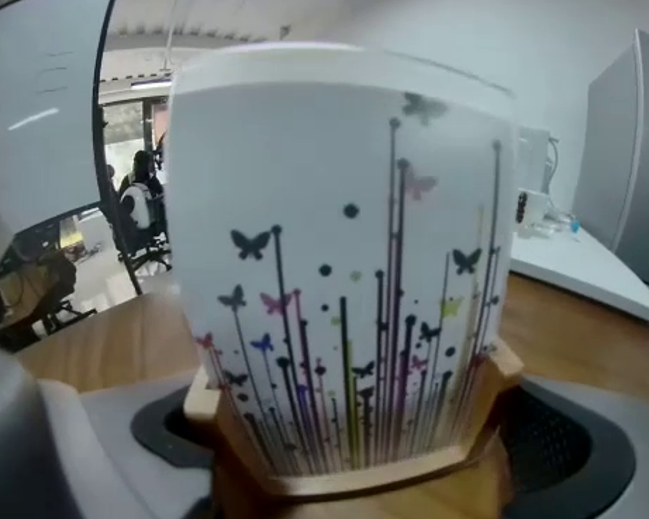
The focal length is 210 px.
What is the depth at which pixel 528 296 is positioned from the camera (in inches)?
6.65

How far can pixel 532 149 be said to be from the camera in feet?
1.13

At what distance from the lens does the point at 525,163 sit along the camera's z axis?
367 millimetres

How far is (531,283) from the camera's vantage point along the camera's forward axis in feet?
0.62

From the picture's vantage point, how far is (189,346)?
158 mm

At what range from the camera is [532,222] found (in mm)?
296

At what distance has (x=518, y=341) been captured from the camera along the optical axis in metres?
0.12

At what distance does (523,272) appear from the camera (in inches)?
8.05

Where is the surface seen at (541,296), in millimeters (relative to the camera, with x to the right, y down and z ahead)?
(244, 39, 165)

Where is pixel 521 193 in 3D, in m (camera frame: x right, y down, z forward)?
(0.357, -0.131, 0.284)
